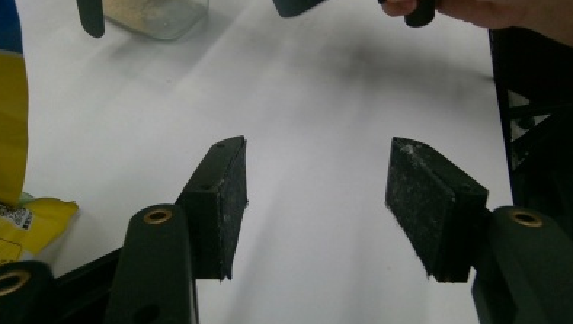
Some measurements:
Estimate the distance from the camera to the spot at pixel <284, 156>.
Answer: 8.4 inches.
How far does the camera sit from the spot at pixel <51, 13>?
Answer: 9.0 inches.
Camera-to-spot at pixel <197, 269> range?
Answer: 3.1 inches.
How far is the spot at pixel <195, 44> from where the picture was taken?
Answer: 9.8 inches.
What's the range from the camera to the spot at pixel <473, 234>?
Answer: 2.9 inches.
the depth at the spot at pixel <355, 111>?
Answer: 10.0 inches.
